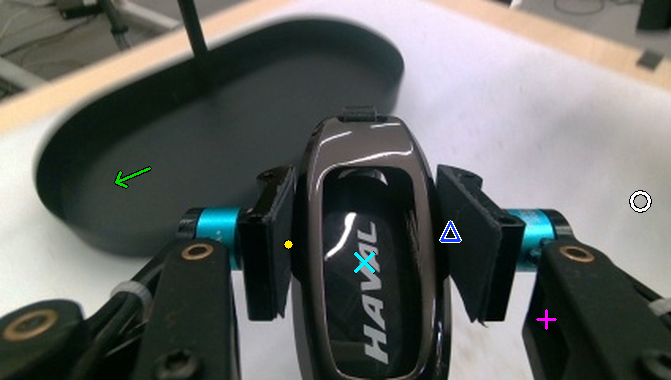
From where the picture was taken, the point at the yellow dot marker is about 4 inches away.
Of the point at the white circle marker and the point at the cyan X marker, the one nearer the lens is the point at the cyan X marker.
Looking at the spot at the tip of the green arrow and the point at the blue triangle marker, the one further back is the spot at the tip of the green arrow.
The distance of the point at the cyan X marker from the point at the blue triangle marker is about 1 inch.
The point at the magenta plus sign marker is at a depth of 3 inches.
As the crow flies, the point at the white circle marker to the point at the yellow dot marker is 11 inches.
